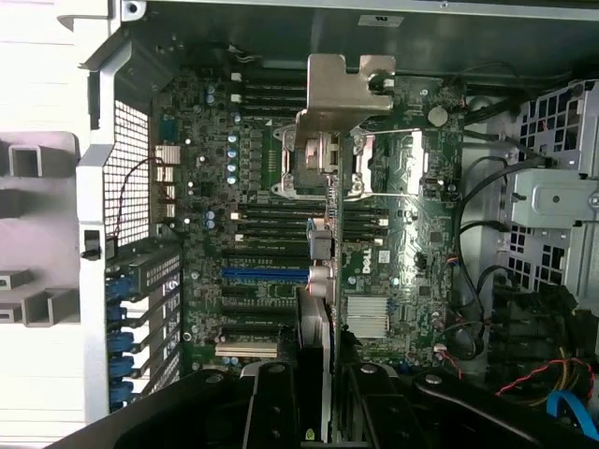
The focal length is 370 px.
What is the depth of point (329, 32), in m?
0.27
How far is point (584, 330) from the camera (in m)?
0.30
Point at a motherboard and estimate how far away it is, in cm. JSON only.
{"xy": [244, 226], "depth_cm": 37.4}
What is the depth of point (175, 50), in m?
0.31
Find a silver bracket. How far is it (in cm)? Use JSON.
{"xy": [549, 198], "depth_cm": 29.9}
